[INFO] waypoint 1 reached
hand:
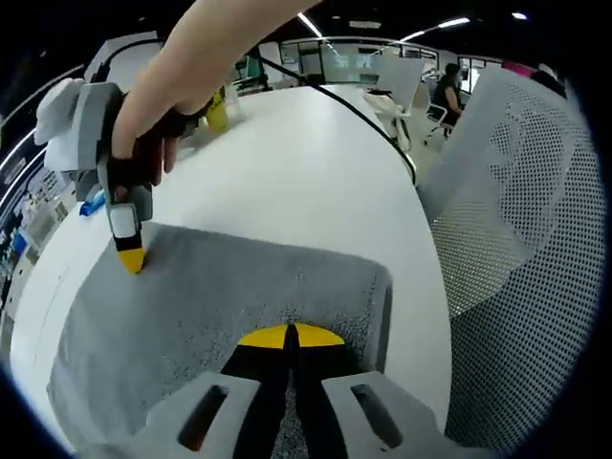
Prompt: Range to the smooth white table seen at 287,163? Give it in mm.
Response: 286 mm.

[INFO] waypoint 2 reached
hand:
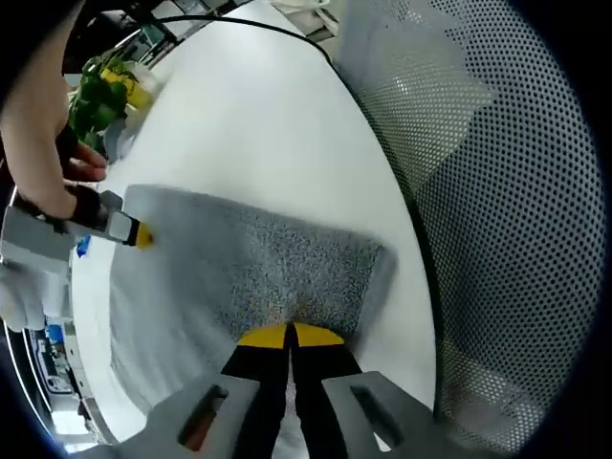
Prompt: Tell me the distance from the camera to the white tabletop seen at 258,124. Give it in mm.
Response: 176 mm.

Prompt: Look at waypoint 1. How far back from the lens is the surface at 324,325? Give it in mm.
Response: 113 mm.

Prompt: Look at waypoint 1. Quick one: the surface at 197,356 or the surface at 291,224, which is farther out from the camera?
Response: The surface at 291,224.

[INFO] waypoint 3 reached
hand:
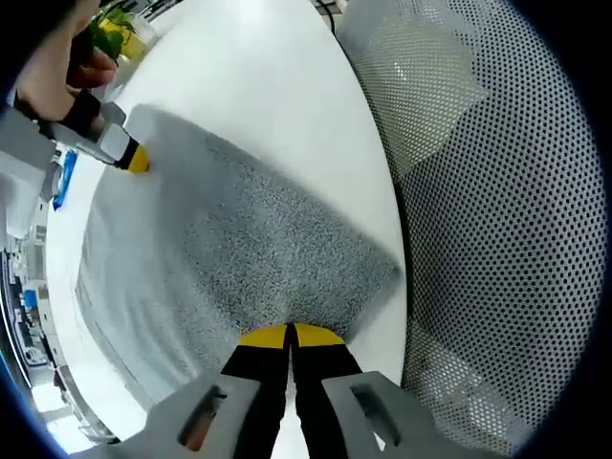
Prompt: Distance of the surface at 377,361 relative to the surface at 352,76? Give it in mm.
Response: 229 mm.

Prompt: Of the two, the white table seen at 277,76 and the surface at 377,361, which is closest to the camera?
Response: The surface at 377,361.

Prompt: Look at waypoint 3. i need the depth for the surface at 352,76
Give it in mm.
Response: 135 mm.

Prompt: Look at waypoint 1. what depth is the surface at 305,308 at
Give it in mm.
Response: 121 mm.

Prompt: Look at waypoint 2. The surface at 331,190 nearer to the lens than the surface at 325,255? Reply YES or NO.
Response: NO.

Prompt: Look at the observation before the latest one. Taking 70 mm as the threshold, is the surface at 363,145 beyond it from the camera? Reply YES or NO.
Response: YES.

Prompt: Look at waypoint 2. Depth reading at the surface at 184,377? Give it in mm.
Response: 129 mm.

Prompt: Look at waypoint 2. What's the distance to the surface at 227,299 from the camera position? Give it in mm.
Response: 131 mm.

